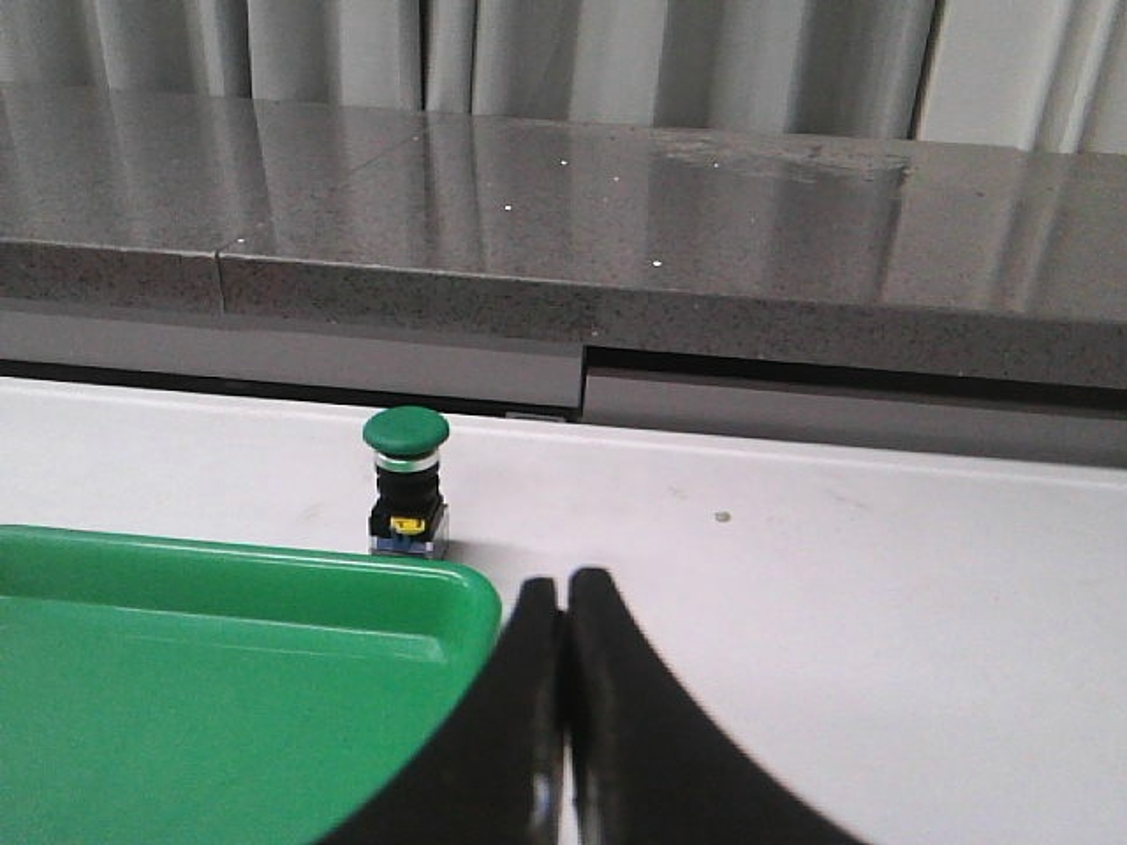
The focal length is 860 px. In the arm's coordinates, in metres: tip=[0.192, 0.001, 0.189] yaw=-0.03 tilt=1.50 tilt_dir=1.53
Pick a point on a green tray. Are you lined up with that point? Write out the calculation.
Green tray: pixel (201, 690)
Spot straight below the gripper: below the image
Error right in the image ≈ -0.134 m
Error up in the image ≈ 0.170 m
Image right, in the arm's axes = (cos(yaw), sin(yaw)) = (cos(-0.03), sin(-0.03)) = (1.000, -0.030)
Image up, in the arm's axes = (-sin(yaw), cos(yaw)) = (0.030, 1.000)
Move = error right × image right + error up × image up = -0.134 × (1.000, -0.030) + 0.170 × (0.030, 1.000) = (-0.129, 0.174) m
Goal = tip + move = (0.192, 0.001) + (-0.129, 0.174) = (0.063, 0.175) m
Distance to move = √((-0.129)² + 0.174²) = 0.217 m
Lined up (within 0.02 m)? 0.217 ≥ 0.02, so no
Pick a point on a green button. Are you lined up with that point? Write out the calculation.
Green button: pixel (409, 430)
Spot straight below the gripper: below the image
Error right in the image ≈ -0.065 m
Error up in the image ≈ 0.250 m
Image right, in the arm's axes = (cos(yaw), sin(yaw)) = (cos(-0.03), sin(-0.03)) = (1.000, -0.030)
Image up, in the arm's axes = (-sin(yaw), cos(yaw)) = (0.030, 1.000)
Move = error right × image right + error up × image up = -0.065 × (1.000, -0.030) + 0.250 × (0.030, 1.000) = (-0.058, 0.252) m
Goal = tip + move = (0.192, 0.001) + (-0.058, 0.252) = (0.134, 0.253) m
Distance to move = √((-0.058)² + 0.252²) = 0.259 m
Lined up (within 0.02 m)? 0.259 ≥ 0.02, so no
